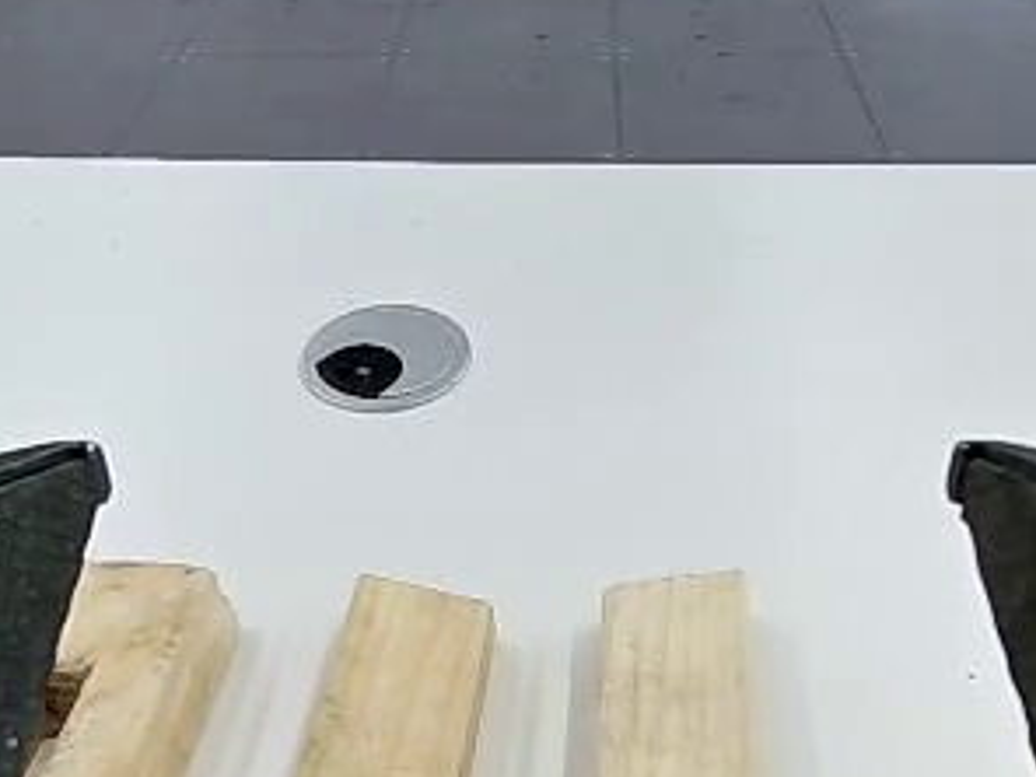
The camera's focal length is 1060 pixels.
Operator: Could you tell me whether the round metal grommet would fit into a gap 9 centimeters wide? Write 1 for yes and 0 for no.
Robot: 1
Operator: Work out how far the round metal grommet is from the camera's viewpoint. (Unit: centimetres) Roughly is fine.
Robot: 36 centimeters
